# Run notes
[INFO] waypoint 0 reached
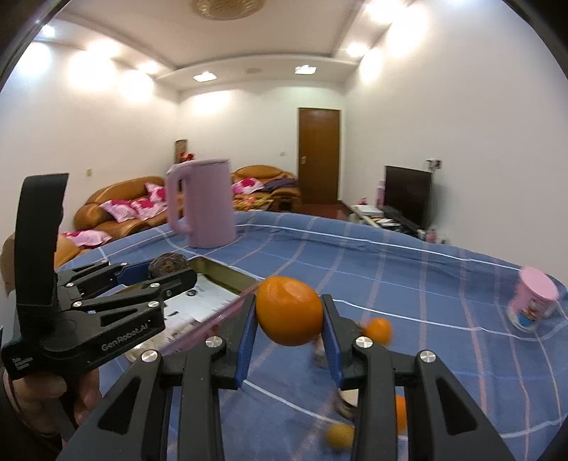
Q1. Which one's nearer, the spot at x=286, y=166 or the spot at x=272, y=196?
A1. the spot at x=272, y=196

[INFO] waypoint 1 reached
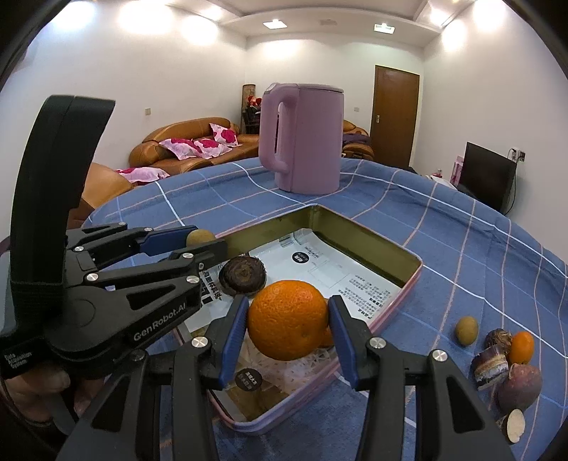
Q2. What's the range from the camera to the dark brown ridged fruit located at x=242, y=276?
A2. approximately 0.19 m

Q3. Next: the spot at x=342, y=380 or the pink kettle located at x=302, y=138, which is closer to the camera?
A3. the spot at x=342, y=380

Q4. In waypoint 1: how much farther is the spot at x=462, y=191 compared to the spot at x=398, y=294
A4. approximately 1.33 m

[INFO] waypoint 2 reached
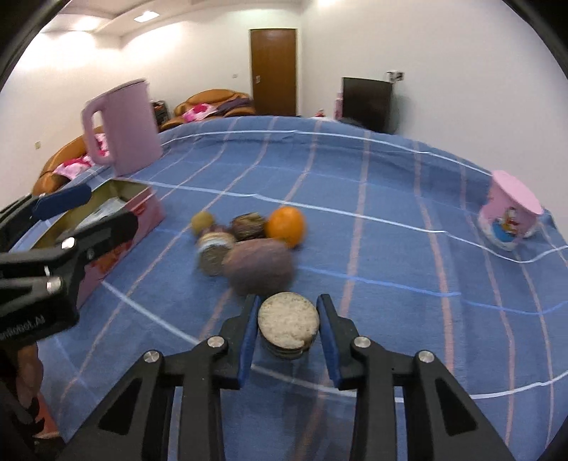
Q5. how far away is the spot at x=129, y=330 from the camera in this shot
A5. approximately 0.13 m

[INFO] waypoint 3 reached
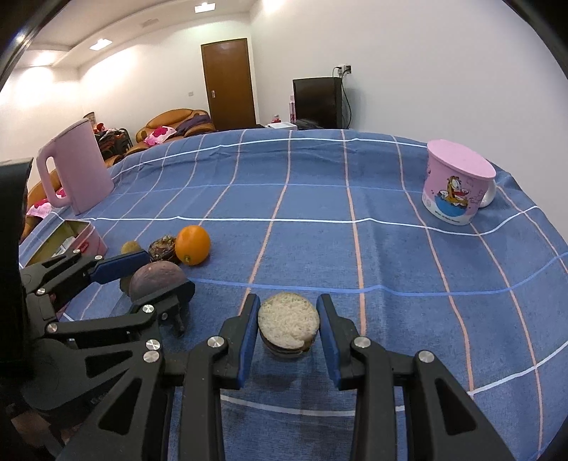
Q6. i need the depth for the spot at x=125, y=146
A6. approximately 2.84 m

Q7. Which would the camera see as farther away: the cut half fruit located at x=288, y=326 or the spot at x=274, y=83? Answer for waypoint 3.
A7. the spot at x=274, y=83

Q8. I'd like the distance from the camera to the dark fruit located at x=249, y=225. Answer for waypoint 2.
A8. approximately 0.20 m

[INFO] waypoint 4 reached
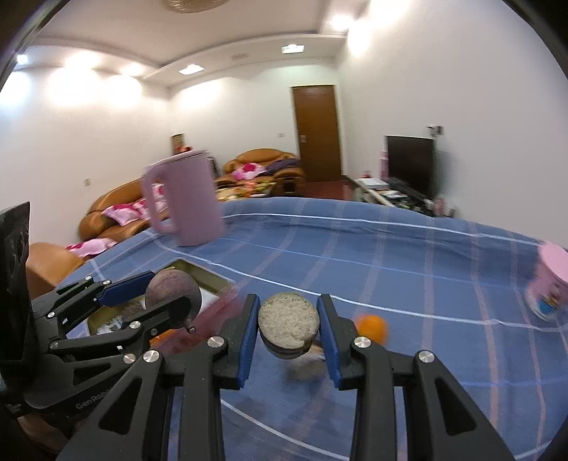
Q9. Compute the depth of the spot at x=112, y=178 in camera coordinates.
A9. approximately 2.28 m

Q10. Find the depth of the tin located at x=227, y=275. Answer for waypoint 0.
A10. approximately 0.34 m

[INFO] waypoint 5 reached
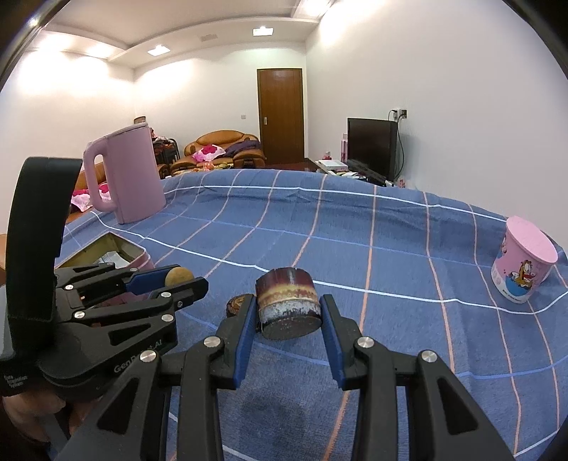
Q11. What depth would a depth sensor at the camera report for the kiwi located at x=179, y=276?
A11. approximately 0.16 m

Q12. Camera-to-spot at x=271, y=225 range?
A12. approximately 0.34 m

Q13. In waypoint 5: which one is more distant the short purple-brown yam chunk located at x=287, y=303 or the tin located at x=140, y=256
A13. the tin

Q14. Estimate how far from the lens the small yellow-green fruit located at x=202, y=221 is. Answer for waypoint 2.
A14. approximately 0.20 m

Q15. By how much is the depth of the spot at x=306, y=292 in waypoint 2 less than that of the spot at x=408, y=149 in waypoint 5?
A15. 1.11 m

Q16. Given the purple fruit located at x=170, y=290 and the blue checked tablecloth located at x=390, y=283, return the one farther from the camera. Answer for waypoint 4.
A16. the blue checked tablecloth

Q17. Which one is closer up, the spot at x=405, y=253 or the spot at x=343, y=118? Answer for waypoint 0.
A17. the spot at x=405, y=253

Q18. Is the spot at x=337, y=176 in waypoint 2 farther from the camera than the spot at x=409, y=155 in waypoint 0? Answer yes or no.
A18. no

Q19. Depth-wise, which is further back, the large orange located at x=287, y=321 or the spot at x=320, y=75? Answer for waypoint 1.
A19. the spot at x=320, y=75

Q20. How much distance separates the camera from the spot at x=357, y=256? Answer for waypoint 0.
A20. approximately 0.43 m

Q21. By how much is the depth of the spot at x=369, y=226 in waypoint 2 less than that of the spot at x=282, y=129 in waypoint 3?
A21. 0.12 m

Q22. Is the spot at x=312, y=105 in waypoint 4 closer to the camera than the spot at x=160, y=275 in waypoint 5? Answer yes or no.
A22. no

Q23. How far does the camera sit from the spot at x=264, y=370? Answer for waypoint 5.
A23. approximately 0.15 m

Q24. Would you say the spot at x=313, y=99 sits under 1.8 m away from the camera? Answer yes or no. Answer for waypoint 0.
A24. no

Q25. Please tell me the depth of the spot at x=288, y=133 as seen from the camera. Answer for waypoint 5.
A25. approximately 4.00 m

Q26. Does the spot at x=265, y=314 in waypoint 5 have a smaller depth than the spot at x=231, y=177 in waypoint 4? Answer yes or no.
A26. yes

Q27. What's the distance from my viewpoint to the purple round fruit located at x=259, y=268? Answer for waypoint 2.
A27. approximately 0.14 m

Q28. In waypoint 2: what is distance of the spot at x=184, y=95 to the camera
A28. approximately 3.08 m

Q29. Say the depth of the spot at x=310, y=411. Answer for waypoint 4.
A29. approximately 0.15 m

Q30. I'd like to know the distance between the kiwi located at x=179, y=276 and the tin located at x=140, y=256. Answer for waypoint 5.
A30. approximately 0.09 m

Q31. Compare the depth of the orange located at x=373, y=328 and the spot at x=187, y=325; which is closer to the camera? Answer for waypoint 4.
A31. the spot at x=187, y=325

